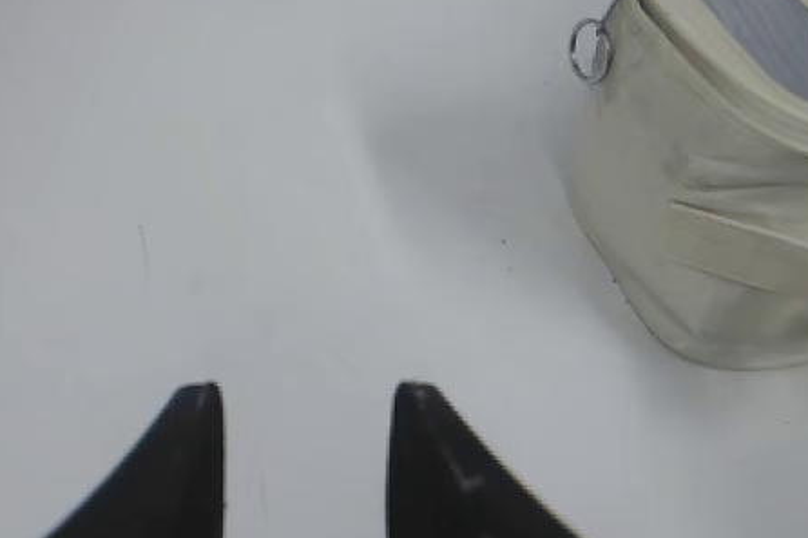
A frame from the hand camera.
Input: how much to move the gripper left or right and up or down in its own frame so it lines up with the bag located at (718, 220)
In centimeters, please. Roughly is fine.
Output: It's 16 cm to the right and 5 cm down.
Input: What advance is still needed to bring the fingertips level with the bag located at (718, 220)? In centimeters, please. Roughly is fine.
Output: Approximately 22 cm.
